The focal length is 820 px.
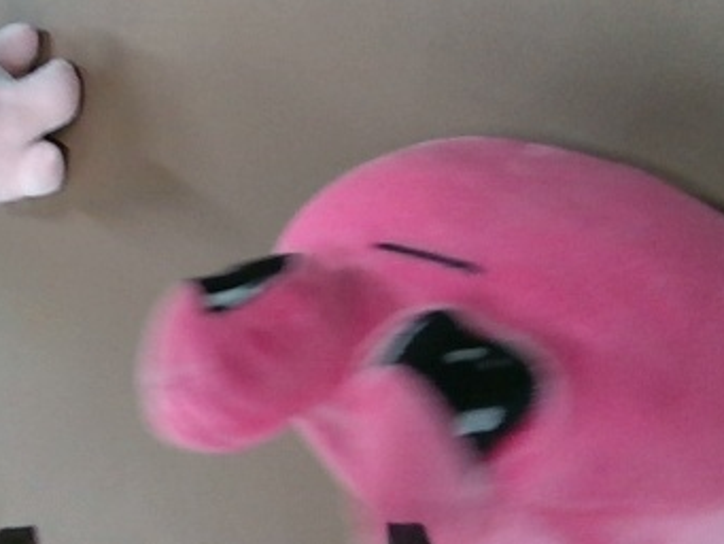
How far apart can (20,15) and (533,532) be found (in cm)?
51.6

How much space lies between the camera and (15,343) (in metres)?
0.62

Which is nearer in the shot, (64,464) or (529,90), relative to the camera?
(529,90)

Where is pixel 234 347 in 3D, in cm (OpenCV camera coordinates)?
(-2.9, 1.7, 18.4)

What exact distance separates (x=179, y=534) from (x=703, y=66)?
40.7 cm

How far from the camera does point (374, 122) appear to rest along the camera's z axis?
39.3 centimetres

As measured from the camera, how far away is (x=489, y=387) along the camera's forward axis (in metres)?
0.19

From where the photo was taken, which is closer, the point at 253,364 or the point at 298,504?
the point at 253,364

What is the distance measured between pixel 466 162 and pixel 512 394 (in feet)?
0.30

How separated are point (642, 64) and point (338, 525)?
27.2 centimetres

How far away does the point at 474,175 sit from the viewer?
0.821 feet

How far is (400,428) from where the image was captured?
185 mm

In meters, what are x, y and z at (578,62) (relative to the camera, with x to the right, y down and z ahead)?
(0.084, -0.082, 0.333)

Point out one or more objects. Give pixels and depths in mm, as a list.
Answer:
- toy (578,383): 205 mm

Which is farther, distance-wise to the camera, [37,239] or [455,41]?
[37,239]

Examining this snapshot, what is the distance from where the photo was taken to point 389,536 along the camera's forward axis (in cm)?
14.9

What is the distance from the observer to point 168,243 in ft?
1.62

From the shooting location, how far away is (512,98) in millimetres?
351
